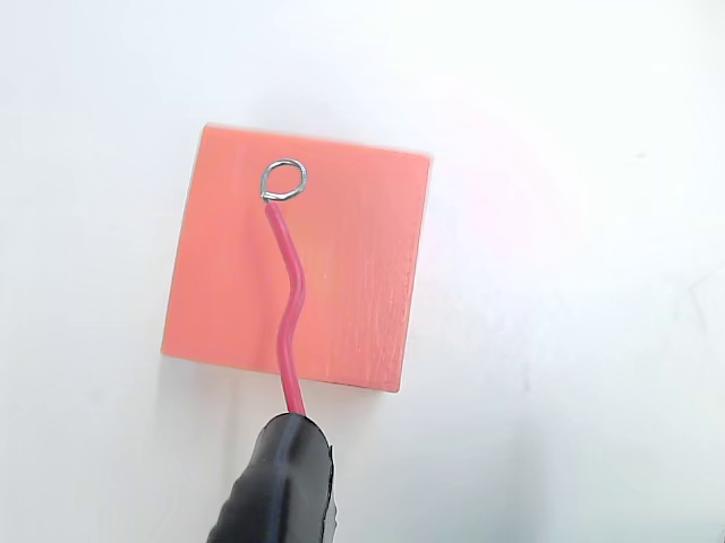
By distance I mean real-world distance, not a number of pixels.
The estimated distance from the spot at <526, 393> to the spot at <440, 291> is 3.5 centimeters.
The vector from the spot at <547, 138> to the spot at <459, 322> has a length of 5.7 centimeters.
The spot at <459, 322> is at a depth of 20.3 centimeters.
Measured point to point, the spot at <375, 130> and the spot at <623, 181> are 7.1 centimeters apart.
The distance from the camera to the spot at <440, 291> is 20.4 centimeters.
The image puts the spot at <623, 181> at a depth of 21.1 centimeters.
